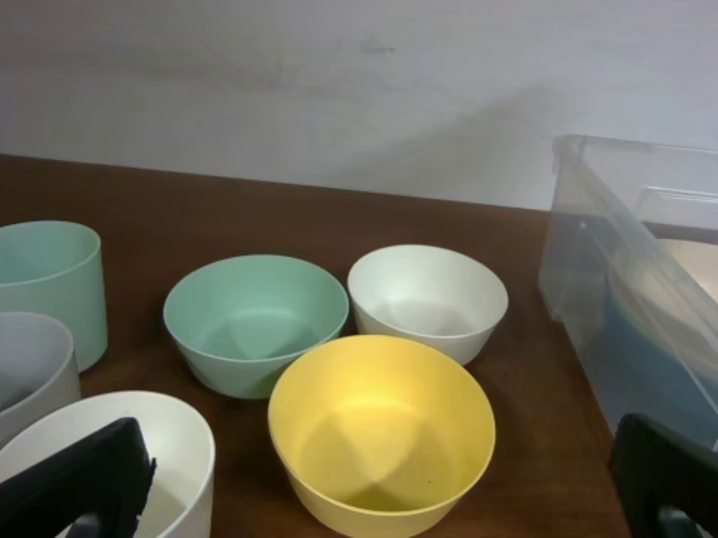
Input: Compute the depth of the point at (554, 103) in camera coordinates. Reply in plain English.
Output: About 54.7 cm.
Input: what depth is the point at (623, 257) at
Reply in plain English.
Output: The depth is 28.1 cm.
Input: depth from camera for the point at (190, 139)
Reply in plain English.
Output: Close to 60.8 cm.
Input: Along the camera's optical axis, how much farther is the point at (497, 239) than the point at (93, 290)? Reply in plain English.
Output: Close to 21.8 cm.
